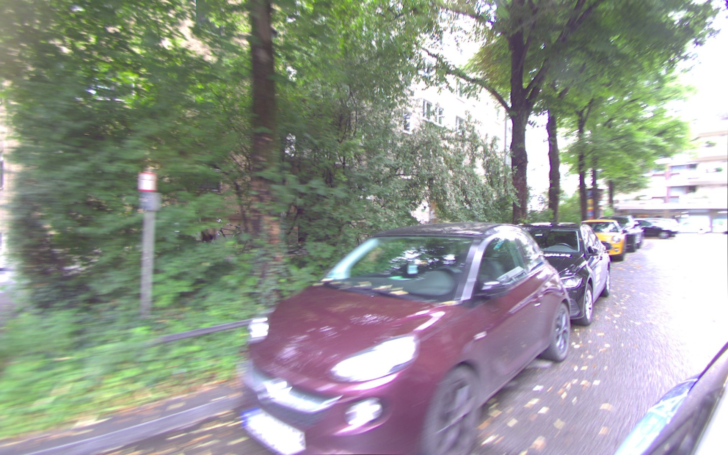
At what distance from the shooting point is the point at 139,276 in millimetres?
4957

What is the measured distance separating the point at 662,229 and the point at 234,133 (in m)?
34.5

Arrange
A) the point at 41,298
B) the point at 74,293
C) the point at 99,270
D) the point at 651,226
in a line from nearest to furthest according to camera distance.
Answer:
the point at 41,298 → the point at 74,293 → the point at 99,270 → the point at 651,226

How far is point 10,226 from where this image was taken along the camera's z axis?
4125mm

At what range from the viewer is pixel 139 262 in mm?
4973

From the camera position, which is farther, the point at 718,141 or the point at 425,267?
the point at 718,141

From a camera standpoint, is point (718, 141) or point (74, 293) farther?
point (718, 141)

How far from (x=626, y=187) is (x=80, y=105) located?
49.0 metres

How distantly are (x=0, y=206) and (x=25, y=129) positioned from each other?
3.17 feet

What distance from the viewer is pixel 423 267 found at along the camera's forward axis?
4.48m

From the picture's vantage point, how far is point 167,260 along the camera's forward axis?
4.93m

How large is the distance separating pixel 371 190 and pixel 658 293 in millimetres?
5935

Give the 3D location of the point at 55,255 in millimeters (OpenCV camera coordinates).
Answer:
(-3901, 402, 4833)

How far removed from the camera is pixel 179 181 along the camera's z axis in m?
5.63

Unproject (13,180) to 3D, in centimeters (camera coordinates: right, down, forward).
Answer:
(-404, -48, 439)

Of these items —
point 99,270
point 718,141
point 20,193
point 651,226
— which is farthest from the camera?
point 718,141

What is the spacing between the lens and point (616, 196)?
4048 cm

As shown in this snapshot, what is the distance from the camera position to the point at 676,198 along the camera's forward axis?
4627 cm

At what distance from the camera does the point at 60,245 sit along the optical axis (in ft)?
18.0

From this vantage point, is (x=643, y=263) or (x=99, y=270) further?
(x=643, y=263)

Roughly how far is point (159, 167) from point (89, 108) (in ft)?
4.51

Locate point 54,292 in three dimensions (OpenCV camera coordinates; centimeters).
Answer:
(-362, 80, 447)

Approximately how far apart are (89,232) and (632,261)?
14.2m
